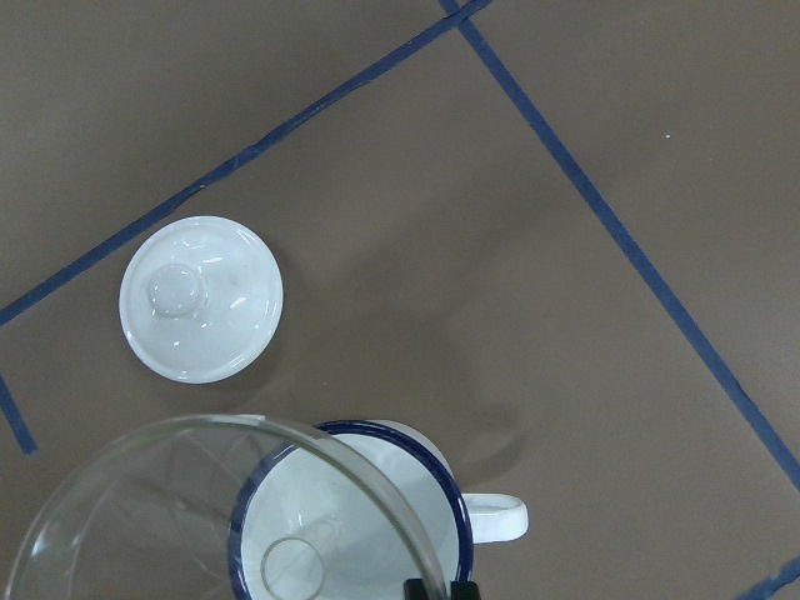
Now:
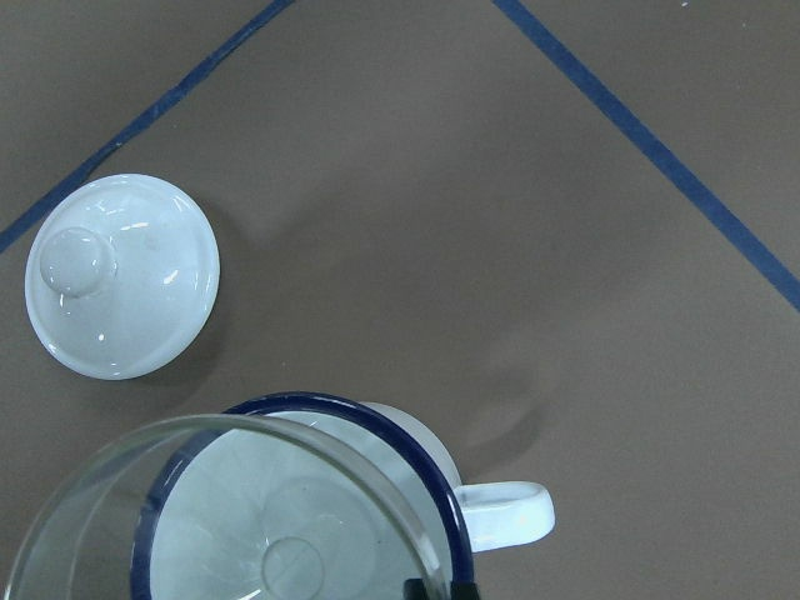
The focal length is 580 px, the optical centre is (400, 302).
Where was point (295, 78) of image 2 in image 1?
[355, 152]
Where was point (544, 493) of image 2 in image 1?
[522, 505]
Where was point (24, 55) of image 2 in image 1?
[124, 97]
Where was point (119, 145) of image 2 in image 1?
[203, 187]
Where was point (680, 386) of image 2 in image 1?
[629, 434]
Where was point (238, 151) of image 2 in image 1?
[303, 206]
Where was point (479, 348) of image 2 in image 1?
[481, 388]
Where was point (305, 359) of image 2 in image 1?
[343, 381]
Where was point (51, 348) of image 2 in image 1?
[139, 352]
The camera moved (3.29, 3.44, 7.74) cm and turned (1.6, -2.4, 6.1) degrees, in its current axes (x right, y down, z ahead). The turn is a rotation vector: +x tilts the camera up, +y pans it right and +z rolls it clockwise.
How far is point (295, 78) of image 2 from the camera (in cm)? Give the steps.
Match in image 1: (355, 152)
Lens distortion: small
With the camera's turn undone = (355, 152) rotated by (-1.6, 2.4, -6.1) degrees = (365, 174)
Shift in y = 174 - 78 = 96 px
Pixels from centre = 174 - 302 = -128 px
Depth = (focal length * move down - pixels from centre * move ahead) / shift = (580 * 3.44 - (-128) * 7.74) / 96 = (1995.2 - (-990.72)) / 96 = 2985.92 / 96 = 31.1 cm
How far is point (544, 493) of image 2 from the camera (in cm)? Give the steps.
Match in image 1: (522, 505)
Lens distortion: small
With the camera's turn undone = (522, 505) rotated by (-1.6, 2.4, -6.1) degrees = (571, 510)
Shift in x = 571 - 544 = 27 px
Pixels from centre = 571 - 400 = 171 px
Depth = (focal length * move right - pixels from centre * move ahead) / shift = (580 * 3.29 - 171 * 7.74) / 27 = (1908.2 - 1323.54) / 27 = 584.66 / 27 = 21.7 cm
